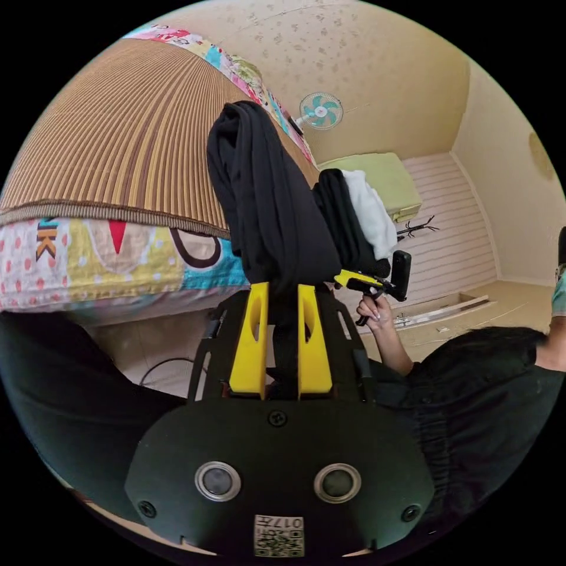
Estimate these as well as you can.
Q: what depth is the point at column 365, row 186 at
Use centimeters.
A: 38.9
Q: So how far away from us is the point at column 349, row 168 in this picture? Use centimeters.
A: 153.7
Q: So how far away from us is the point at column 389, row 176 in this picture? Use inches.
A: 59.1
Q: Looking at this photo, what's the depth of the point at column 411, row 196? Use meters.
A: 1.490
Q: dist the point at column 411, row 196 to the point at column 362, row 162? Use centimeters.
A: 72.2
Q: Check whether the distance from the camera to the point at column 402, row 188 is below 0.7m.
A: No
